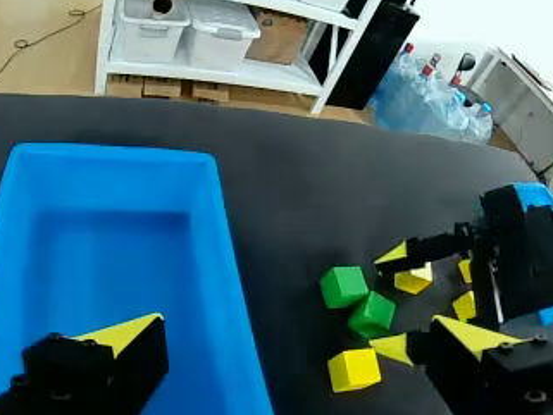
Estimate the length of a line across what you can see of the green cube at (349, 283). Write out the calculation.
Actual span ≈ 3.9 cm
Opposite edges: (323, 291), (365, 280)
Span in pixels = sqrt((365 - 323)^2 + (291 - 280)^2) = 43 px
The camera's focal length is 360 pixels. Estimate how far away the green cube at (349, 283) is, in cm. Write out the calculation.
Depth = focal length * actual span / span in pixels = 360 * 3.9 / 43 = 32.7 cm
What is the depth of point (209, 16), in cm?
138.7
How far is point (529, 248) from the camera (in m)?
0.231
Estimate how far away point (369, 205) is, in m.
0.441
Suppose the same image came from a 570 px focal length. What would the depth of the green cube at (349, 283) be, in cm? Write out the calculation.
Depth = focal length * actual span / span in pixels = 570 * 3.9 / 43 = 51.7 cm
